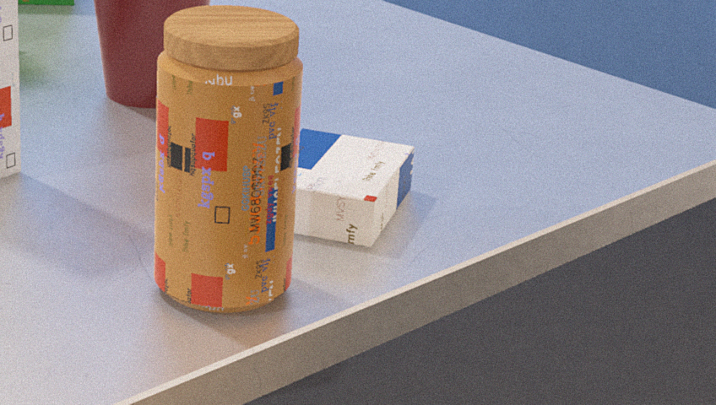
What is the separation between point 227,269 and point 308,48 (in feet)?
1.51

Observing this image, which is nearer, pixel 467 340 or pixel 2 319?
pixel 2 319

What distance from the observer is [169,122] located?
0.73 meters

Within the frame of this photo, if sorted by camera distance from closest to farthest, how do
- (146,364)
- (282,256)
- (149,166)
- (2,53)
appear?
1. (146,364)
2. (282,256)
3. (2,53)
4. (149,166)

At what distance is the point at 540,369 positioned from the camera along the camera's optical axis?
8.641 ft

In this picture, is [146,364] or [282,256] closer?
[146,364]

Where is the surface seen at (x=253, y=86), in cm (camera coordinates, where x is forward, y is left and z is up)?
(71.0, 4.9, 5.5)

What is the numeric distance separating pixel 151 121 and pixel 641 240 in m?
2.30

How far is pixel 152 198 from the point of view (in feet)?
2.91

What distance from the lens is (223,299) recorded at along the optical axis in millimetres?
752

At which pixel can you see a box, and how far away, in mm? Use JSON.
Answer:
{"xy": [349, 186], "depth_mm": 850}

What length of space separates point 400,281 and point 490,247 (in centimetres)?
7.3

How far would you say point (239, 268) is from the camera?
0.75 meters

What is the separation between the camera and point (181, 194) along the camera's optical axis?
0.74m

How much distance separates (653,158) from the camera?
1.01 m

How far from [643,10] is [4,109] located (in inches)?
102.41

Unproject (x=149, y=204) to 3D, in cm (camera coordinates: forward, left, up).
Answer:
(87.9, 12.2, -0.1)

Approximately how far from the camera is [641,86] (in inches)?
45.14
